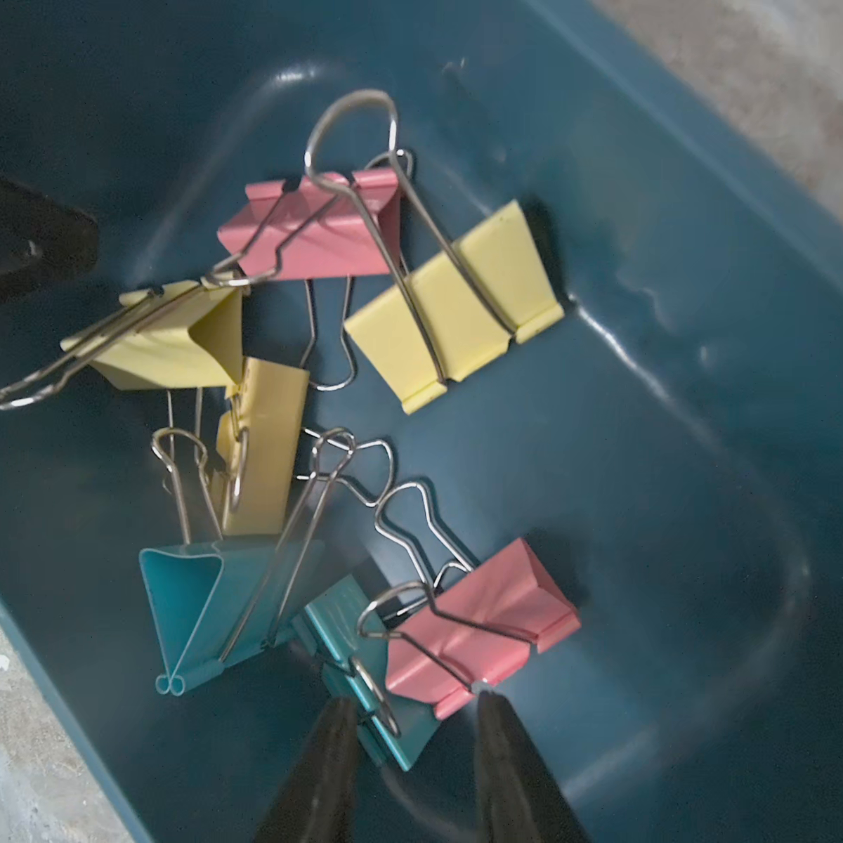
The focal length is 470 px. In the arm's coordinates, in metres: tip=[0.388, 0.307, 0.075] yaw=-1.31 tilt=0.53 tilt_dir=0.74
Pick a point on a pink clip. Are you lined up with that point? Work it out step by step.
Pink clip: at (480, 627)
Spot straight below the gripper: (450, 651)
Gap right in the picture ≈ 0.008 m
Gap up in the picture ≈ 0.007 m
Picture right, in the arm's axes = (cos(yaw), sin(yaw)) = (cos(-1.31), sin(-1.31)) = (0.258, -0.966)
Picture up, in the arm's axes = (-sin(yaw), cos(yaw)) = (0.966, 0.258)
Move = gap right · picture right + gap up · picture up = 0.008 · (0.258, -0.966) + 0.007 · (0.966, 0.258) = (0.009, -0.006) m
Target = tip + move = (0.388, 0.307) + (0.009, -0.006) = (0.397, 0.301) m
Distance to move = √(0.009² + (-0.006)²) = 0.011 m
Lined up (within 0.02 m)? 0.011 < 0.02, so yes
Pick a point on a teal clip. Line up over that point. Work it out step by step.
Teal clip: at (395, 736)
Spot straight below the gripper: (450, 651)
Gap right in the picture ≈ -0.016 m
Gap up in the picture ≈ -0.026 m
Picture right, in the arm's axes = (cos(yaw), sin(yaw)) = (cos(-1.31), sin(-1.31)) = (0.258, -0.966)
Picture up, in the arm's axes = (-sin(yaw), cos(yaw)) = (0.966, 0.258)
Move = gap right · picture right + gap up · picture up = -0.016 · (0.258, -0.966) + (-0.026) · (0.966, 0.258) = (-0.029, 0.009) m
Target = tip + move = (0.388, 0.307) + (-0.029, 0.009) = (0.359, 0.316) m
Distance to move = √((-0.029)² + 0.009²) = 0.030 m
Lined up before moving (within 0.02 m)? 0.030 ≥ 0.02, so no
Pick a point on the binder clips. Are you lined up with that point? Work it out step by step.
Binder clips: at (264, 438)
Spot straight below the gripper: (450, 651)
Gap right in the picture ≈ -0.058 m
Gap up in the picture ≈ 0.053 m
Picture right, in the arm's axes = (cos(yaw), sin(yaw)) = (cos(-1.31), sin(-1.31)) = (0.258, -0.966)
Picture up, in the arm's axes = (-sin(yaw), cos(yaw)) = (0.966, 0.258)
Move = gap right · picture right + gap up · picture up = -0.058 · (0.258, -0.966) + 0.053 · (0.966, 0.258) = (0.036, 0.070) m
Target = tip + move = (0.388, 0.307) + (0.036, 0.070) = (0.424, 0.377) m
Distance to move = √(0.036² + 0.070²) = 0.079 m
Lined up (within 0.02 m)? 0.079 ≥ 0.02, so no
